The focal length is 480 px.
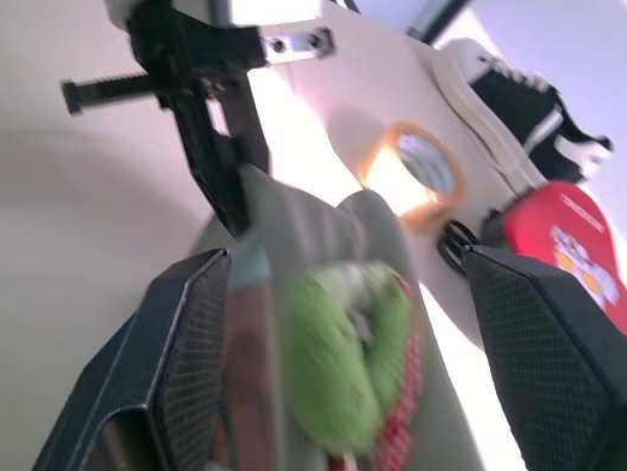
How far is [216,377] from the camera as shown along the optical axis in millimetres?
84

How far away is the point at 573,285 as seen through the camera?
0.075m

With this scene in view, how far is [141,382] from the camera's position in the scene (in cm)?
5.9

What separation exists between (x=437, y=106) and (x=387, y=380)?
0.586 m

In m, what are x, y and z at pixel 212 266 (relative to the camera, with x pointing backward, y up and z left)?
(-0.085, -0.006, 0.018)

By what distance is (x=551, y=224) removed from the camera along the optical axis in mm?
480

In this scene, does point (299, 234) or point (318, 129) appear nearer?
point (299, 234)

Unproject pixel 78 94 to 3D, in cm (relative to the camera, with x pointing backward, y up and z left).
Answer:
(-19.8, 6.0, 10.0)

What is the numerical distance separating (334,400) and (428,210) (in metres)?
0.349

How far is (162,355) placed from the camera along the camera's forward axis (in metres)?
0.063

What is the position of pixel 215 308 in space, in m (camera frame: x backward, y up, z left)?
(-0.086, -0.013, 0.018)

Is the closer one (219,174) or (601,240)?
(219,174)

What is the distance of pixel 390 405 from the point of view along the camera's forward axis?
14.4 centimetres

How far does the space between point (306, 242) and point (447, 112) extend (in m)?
0.553

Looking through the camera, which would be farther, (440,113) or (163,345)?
(440,113)

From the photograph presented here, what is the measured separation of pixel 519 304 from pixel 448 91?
2.105 ft

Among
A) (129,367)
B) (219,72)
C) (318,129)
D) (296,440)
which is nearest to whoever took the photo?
(129,367)

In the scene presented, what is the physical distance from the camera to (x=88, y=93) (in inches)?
7.87

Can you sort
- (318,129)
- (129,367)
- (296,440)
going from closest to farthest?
1. (129,367)
2. (296,440)
3. (318,129)

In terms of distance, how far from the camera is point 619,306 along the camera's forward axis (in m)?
0.468

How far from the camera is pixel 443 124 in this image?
650mm

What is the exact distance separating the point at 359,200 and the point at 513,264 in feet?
0.416

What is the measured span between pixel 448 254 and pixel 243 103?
314mm
